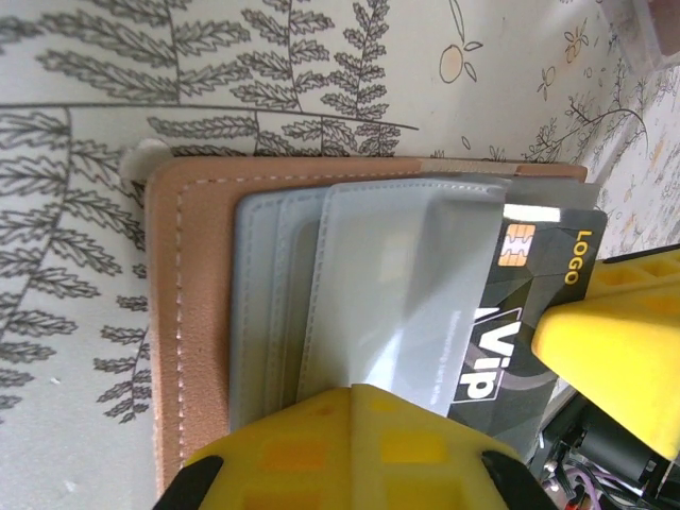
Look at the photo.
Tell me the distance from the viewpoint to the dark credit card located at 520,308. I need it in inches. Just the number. 4.4
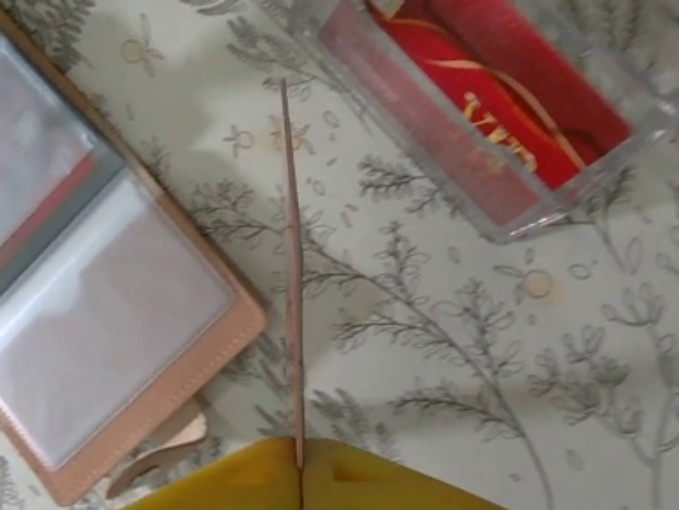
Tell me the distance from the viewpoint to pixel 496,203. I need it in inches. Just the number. 8.6
